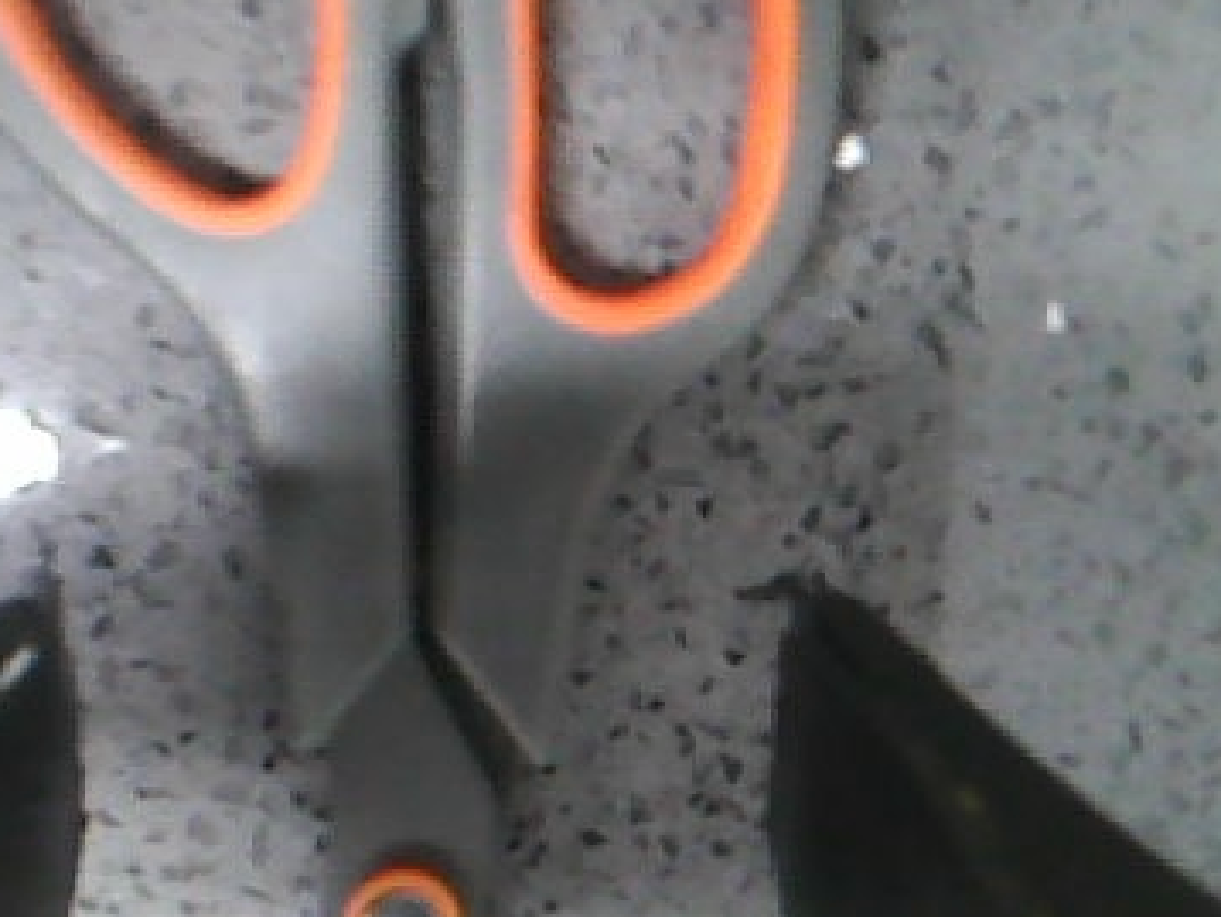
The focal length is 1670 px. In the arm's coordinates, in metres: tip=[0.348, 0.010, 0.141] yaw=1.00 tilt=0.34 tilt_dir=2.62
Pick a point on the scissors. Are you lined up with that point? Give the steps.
Scissors: at (421, 264)
Going straight down, the gripper lands at: (444, 631)
Error right in the image: about -0.001 m
Error up in the image: about 0.031 m
Image right, in the arm's axes = (cos(yaw), sin(yaw)) = (cos(1.00), sin(1.00)) = (0.540, 0.841)
Image up, in the arm's axes = (-sin(yaw), cos(yaw)) = (-0.841, 0.540)
Move = error right * image right + error up * image up = -0.001 * (0.540, 0.841) + 0.031 * (-0.841, 0.540) = (-0.027, 0.016) m
Goal = tip + move = (0.348, 0.010) + (-0.027, 0.016) = (0.321, 0.026) m
Length of the move = sqrt((-0.027)^2 + 0.016^2) = 0.031 m
Lined up (within 0.02 m)? 0.031 >= 0.02, so no
